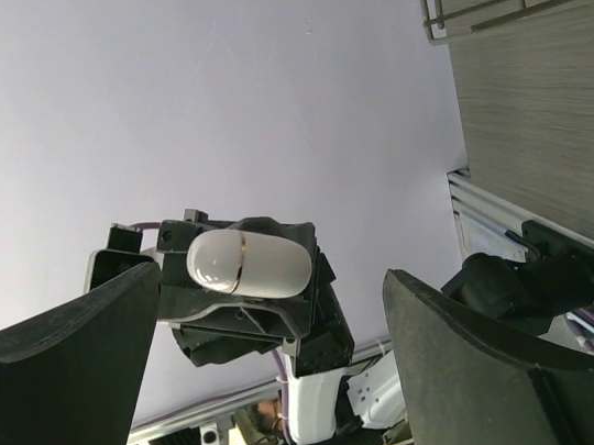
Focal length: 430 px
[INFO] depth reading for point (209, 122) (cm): 66.8
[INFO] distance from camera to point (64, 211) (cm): 67.5
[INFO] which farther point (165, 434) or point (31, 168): point (165, 434)
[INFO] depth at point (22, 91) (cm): 60.8
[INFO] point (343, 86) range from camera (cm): 68.3
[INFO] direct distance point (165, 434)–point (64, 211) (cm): 48.7
